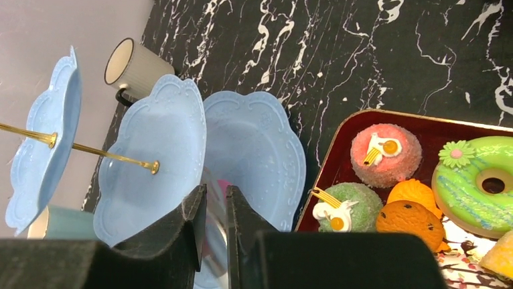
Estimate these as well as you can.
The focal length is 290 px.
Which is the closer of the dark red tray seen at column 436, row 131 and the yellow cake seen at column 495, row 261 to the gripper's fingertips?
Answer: The yellow cake.
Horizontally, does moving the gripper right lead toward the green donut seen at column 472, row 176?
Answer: Yes.
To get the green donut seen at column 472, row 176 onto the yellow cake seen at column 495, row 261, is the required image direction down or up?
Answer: Down.
